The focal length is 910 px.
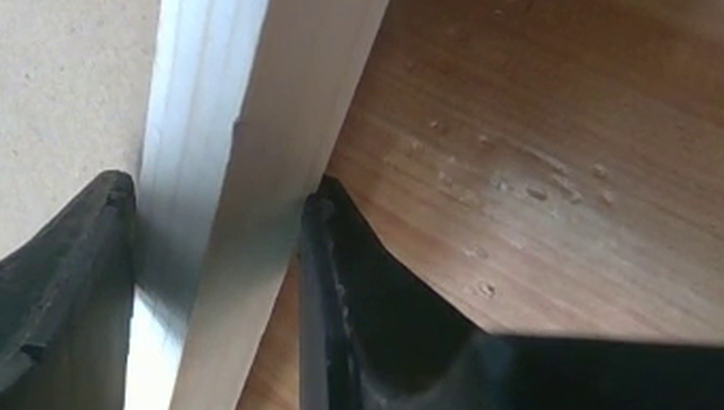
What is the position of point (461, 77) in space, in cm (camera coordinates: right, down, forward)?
(1.6, -2.1, 15.3)

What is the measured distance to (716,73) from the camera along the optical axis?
125mm

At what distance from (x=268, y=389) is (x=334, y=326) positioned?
5.93 inches

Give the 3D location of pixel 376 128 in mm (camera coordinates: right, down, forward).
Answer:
(2, -14, 171)

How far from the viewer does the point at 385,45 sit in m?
0.16

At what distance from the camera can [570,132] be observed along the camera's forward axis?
0.14 m

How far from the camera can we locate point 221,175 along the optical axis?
0.12 m

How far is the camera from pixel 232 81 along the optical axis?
10.5 centimetres

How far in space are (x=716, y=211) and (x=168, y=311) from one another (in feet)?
0.26

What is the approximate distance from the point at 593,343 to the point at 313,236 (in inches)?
3.31

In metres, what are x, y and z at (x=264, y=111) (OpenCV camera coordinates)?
(-0.012, -0.012, 0.111)

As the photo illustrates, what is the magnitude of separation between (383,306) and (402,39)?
7.5cm

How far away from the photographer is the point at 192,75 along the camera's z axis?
108mm

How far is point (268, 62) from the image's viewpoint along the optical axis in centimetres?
10.4

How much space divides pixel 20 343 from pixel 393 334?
34mm

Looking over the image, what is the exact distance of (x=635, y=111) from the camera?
135 millimetres

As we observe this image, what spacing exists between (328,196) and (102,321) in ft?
0.13

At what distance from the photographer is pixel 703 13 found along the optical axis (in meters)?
0.12
